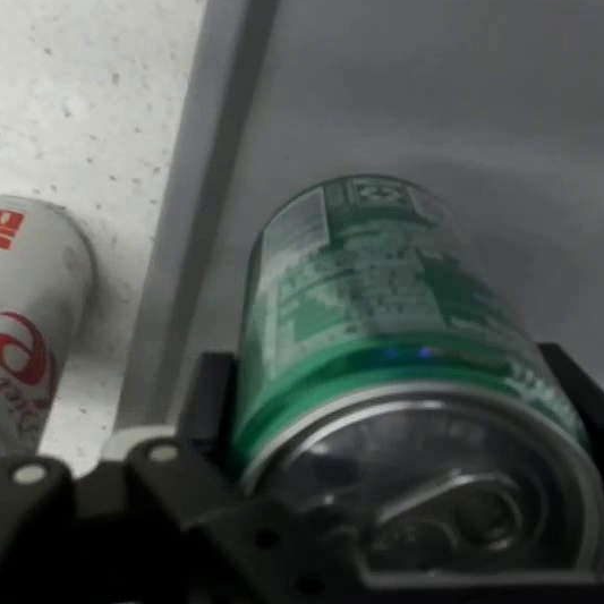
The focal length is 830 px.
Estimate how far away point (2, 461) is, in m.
0.120
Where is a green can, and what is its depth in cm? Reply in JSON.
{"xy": [410, 431], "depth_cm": 12.4}
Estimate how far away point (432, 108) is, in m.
0.256
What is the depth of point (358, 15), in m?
0.242
